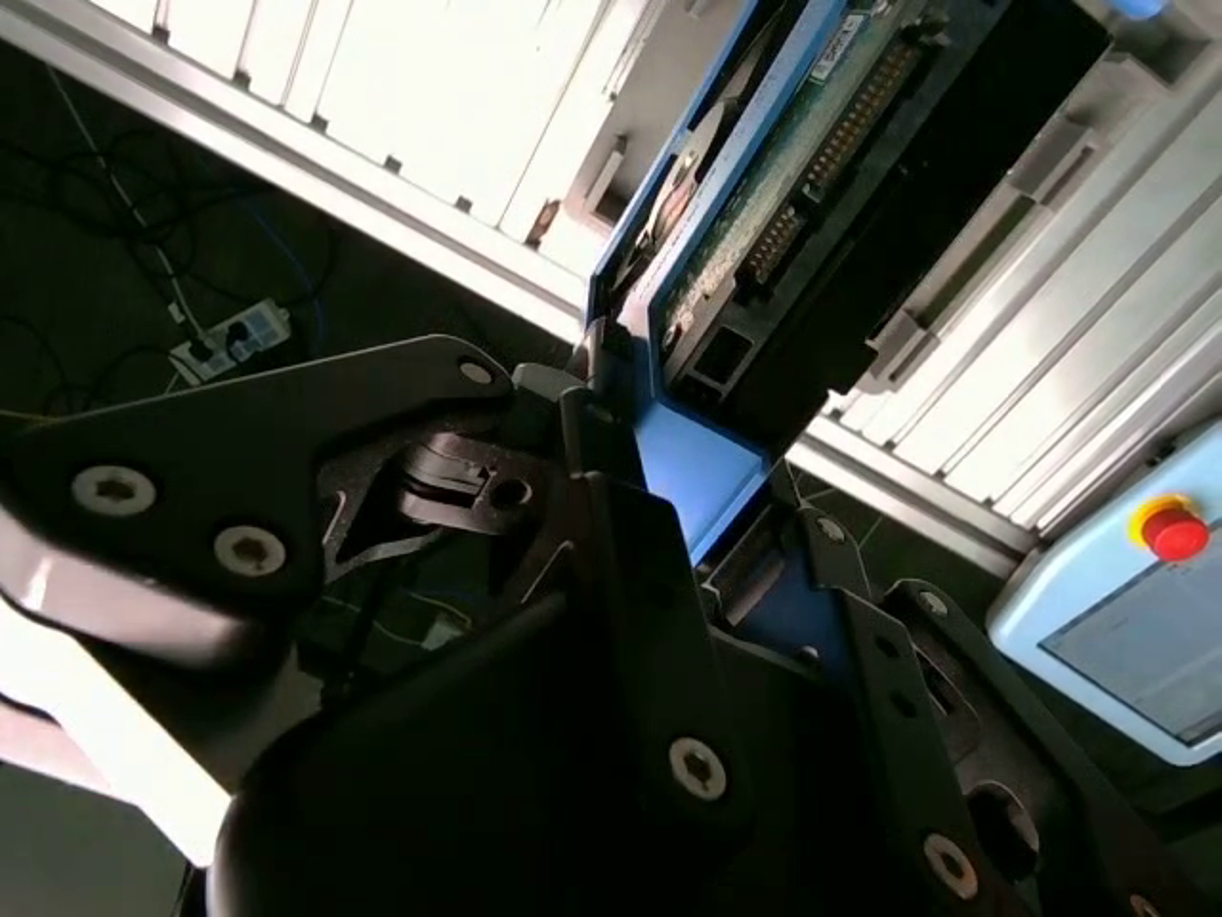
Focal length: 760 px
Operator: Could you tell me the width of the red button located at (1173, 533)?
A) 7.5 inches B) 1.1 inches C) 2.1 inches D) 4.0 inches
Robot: B
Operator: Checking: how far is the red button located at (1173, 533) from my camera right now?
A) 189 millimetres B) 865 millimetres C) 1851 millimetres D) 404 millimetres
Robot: D
